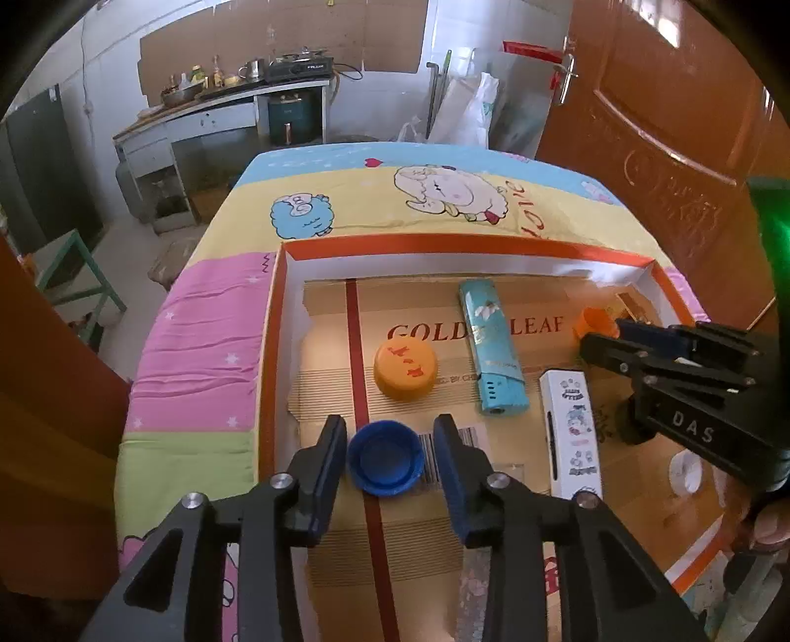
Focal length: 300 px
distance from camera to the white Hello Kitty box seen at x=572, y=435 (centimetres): 12
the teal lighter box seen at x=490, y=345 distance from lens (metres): 0.14
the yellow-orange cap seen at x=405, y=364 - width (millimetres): 28
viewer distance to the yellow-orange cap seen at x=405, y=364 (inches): 5
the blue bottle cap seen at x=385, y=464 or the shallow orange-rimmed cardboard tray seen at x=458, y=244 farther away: shallow orange-rimmed cardboard tray
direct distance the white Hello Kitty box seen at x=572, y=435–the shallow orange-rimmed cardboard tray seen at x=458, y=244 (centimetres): 12
